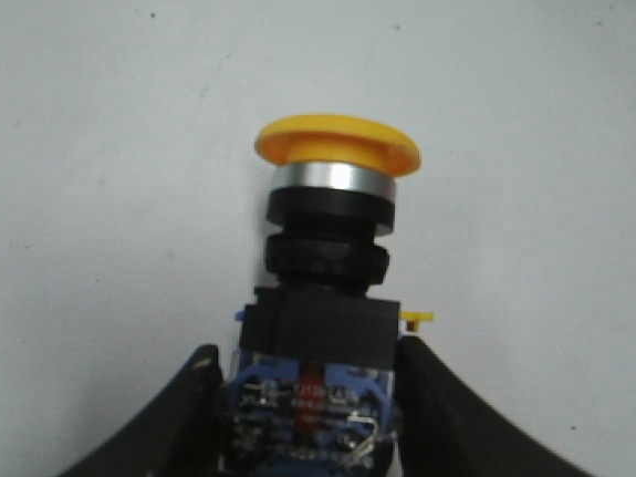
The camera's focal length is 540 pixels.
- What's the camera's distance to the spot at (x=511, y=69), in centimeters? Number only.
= 17.9
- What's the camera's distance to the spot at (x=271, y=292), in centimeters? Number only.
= 11.0
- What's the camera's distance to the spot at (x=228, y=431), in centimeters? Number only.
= 10.3
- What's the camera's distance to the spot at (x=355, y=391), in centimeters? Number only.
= 10.3
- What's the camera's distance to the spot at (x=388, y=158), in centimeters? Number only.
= 11.7
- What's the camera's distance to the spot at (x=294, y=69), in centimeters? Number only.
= 16.2
